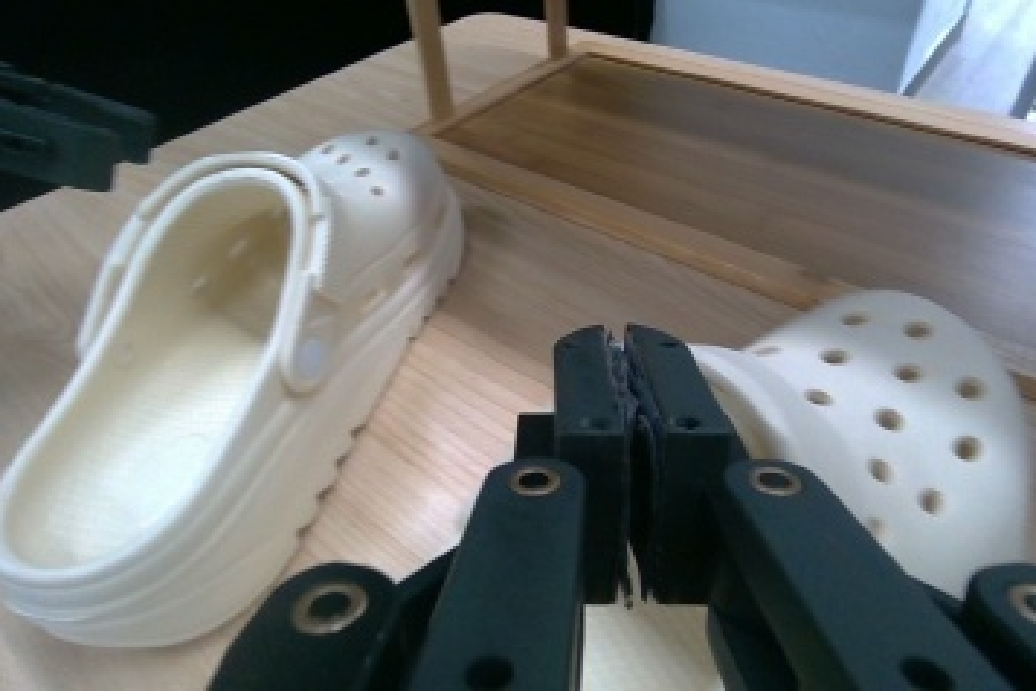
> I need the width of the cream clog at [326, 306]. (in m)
Approximately 0.112 m.
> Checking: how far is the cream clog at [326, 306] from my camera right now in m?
Approximately 0.236 m.
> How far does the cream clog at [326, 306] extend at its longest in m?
Approximately 0.238 m.
